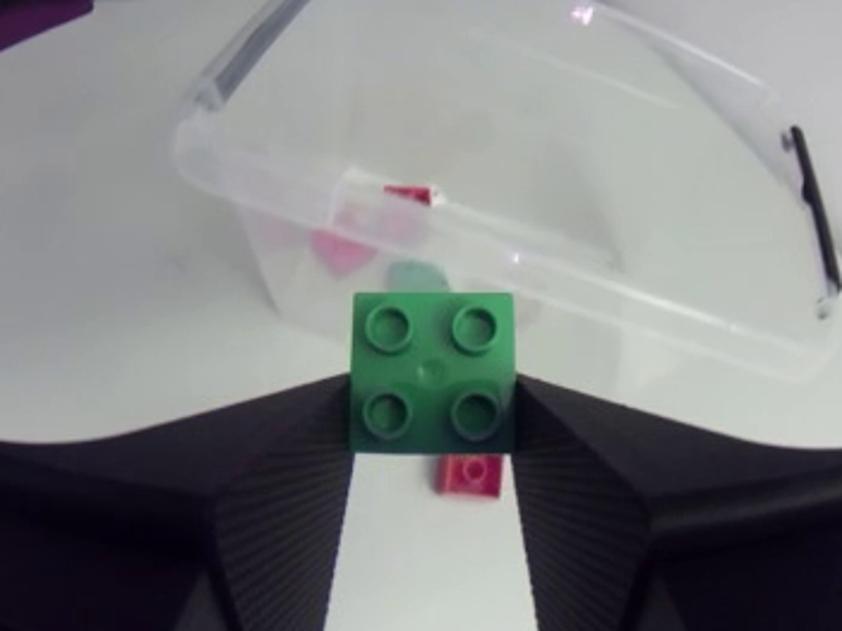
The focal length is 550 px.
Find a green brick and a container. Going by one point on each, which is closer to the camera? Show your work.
Green brick: pixel (432, 365), depth ~ 10.3 cm
Container: pixel (485, 106), depth ~ 33.7 cm
Depths: 10.3 < 33.7
Closer: green brick
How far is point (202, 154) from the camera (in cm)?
17.4
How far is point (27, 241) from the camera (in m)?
0.312
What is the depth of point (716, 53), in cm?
54.1
